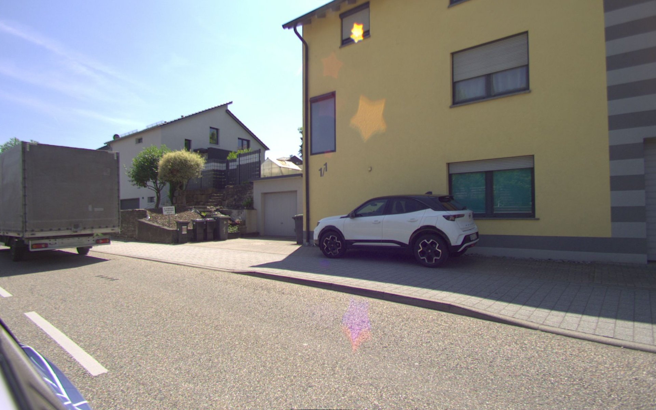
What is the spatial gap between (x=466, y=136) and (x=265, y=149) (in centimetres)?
2774

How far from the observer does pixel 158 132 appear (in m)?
26.3

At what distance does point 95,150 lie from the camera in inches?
375

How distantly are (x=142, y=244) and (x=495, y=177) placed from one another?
44.6 feet

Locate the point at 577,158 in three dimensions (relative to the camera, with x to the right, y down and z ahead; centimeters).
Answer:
(549, -96, 735)

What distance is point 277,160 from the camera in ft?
70.8

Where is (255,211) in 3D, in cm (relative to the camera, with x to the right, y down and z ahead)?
(-340, 37, 1729)

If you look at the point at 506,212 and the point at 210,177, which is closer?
the point at 506,212

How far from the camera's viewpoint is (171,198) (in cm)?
2332

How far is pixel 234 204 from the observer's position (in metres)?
18.5

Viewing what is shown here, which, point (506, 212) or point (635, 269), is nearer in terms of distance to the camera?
point (635, 269)

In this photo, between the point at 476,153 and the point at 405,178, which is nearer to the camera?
the point at 476,153

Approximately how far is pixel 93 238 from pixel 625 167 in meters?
13.3

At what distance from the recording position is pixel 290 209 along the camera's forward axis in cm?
1620

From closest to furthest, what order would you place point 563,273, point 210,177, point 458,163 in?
point 563,273 → point 458,163 → point 210,177

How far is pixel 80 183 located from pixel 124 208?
1.28 meters

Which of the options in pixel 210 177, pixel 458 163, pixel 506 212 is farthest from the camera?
pixel 210 177

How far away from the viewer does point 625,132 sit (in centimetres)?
689

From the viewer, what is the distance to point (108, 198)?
31.9 ft

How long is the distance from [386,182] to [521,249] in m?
3.86

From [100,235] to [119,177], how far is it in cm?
167

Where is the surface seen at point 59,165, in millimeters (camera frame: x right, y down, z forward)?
(-6835, -954, 8832)

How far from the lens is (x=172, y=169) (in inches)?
699
